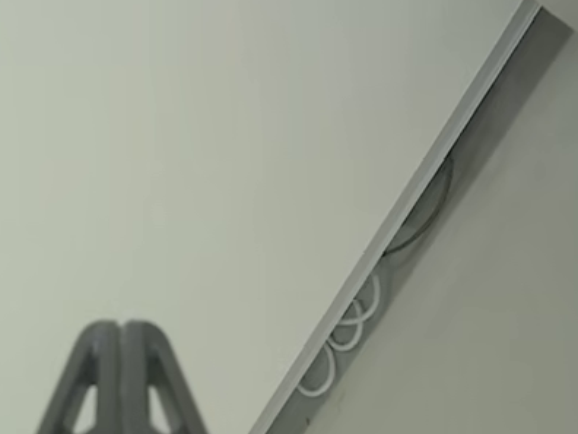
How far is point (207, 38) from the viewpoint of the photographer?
2.108 ft

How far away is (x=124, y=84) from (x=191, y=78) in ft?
0.197

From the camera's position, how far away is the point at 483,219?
2.577 feet

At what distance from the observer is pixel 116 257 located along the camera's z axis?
69.5cm

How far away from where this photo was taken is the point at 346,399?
0.856 meters

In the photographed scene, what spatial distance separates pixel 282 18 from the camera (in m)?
0.658

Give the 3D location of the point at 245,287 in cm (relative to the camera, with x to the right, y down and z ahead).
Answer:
(-4.6, 7.3, 75.7)

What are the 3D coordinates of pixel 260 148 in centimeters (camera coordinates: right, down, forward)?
(-2.9, -6.4, 70.0)

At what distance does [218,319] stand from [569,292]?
1.070 feet

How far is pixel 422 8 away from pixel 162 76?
239 mm

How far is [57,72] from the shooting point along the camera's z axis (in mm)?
608

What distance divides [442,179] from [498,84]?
0.112 meters

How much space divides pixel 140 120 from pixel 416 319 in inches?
14.60

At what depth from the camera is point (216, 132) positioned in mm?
678

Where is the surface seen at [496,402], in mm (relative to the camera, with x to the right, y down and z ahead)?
(183, 167, 678)

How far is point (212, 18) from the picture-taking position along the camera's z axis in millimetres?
637

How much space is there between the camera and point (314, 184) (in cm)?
73.6
